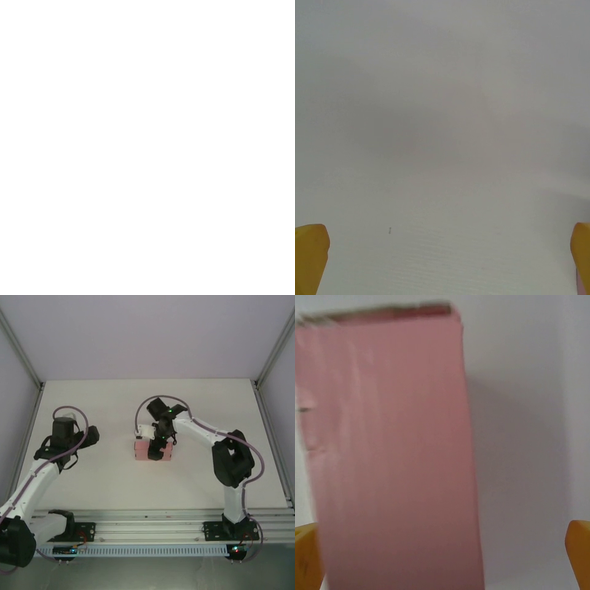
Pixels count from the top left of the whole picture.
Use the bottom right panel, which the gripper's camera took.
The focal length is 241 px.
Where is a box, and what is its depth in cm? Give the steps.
Pixel: (384, 455)
Opposite edges: (306, 460), (472, 445)
Size in pixels = sqrt((472 - 306)^2 + (460 - 445)^2) = 167 px
True size: about 4.4 cm
Distance from the camera = focal length * true size / size in pixels = 241 * 4.4 / 167 = 6.3 cm
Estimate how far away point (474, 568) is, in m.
0.068
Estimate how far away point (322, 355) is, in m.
0.061
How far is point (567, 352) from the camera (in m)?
0.154
